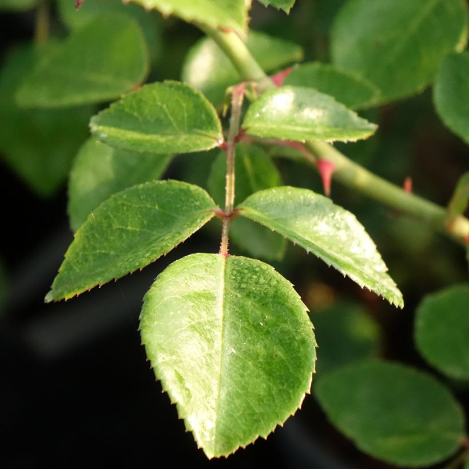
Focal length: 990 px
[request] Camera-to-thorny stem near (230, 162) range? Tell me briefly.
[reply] Roughly 6.8 in.
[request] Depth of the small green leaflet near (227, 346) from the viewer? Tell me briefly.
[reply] Roughly 5.9 in from the viewpoint.
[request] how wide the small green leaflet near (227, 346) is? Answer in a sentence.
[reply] My estimate is 1.1 in.
